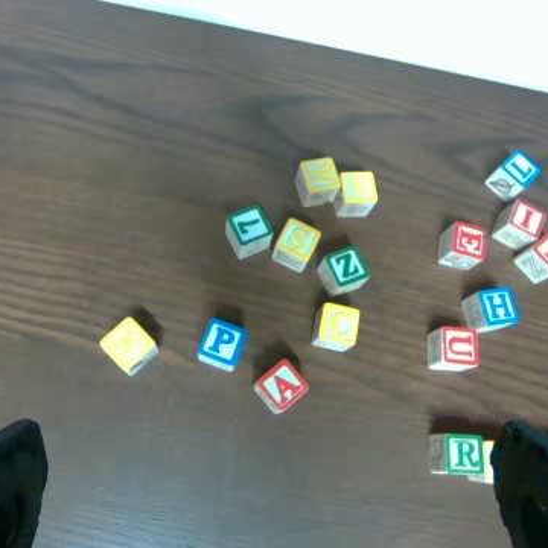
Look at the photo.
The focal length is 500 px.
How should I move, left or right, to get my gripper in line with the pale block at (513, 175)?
Right
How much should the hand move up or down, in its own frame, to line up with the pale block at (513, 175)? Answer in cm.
Down: 4.6 centimeters
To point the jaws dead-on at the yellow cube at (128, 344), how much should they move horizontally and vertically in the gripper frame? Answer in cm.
Left: 10.1 centimeters, down: 13.6 centimeters
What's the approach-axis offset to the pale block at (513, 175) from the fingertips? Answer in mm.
~379 millimeters
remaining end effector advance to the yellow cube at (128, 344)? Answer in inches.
~9.3 inches
